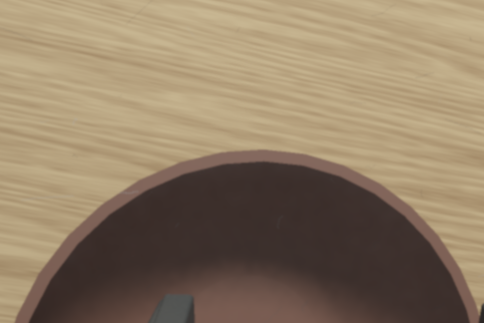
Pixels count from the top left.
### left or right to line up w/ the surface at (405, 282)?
right

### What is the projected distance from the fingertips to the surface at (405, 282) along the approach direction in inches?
~1.6 inches

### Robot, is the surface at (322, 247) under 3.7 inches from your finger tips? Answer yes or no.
yes

